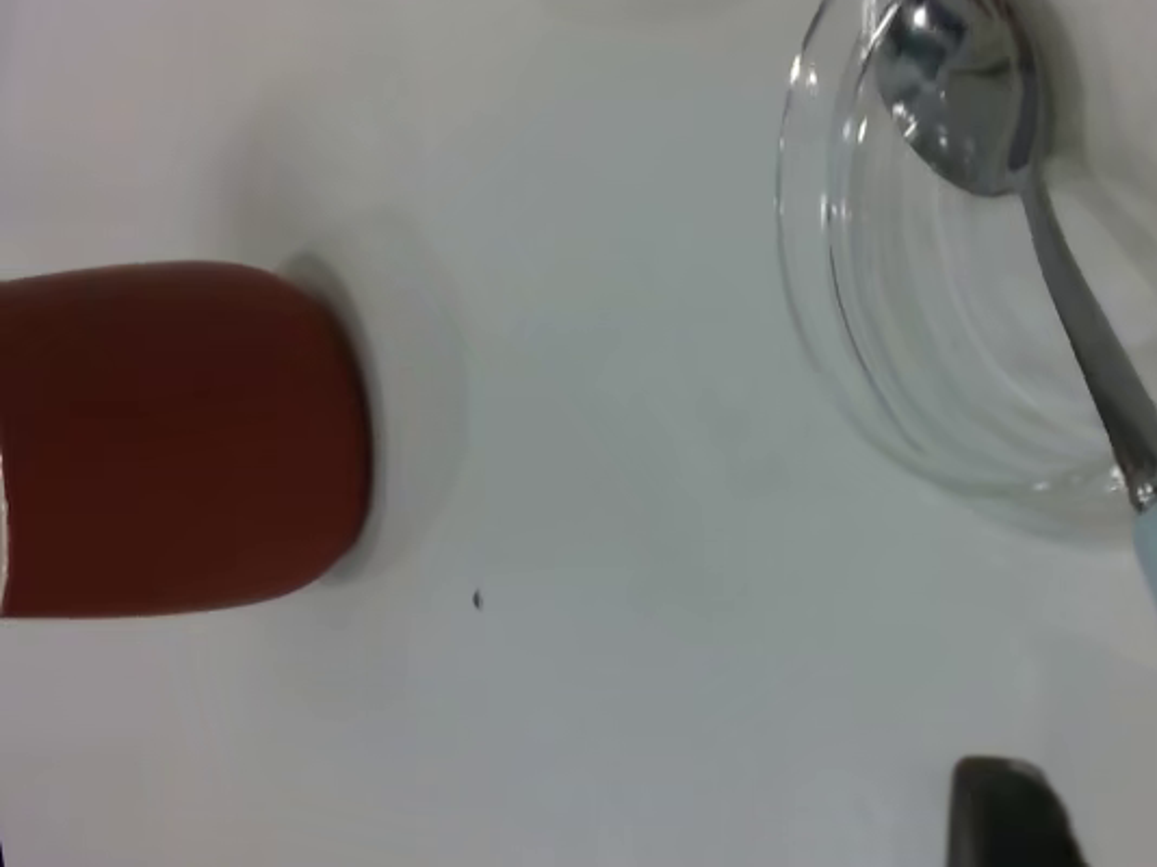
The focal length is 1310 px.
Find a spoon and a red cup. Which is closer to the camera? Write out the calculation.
Spoon: pixel (956, 59), depth ≈ 18.6 cm
Red cup: pixel (185, 417), depth ≈ 31.5 cm
Depths: 18.6 < 31.5
Closer: spoon
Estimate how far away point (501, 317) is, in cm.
29.4
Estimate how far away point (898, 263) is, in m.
0.201
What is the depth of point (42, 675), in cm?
68.8
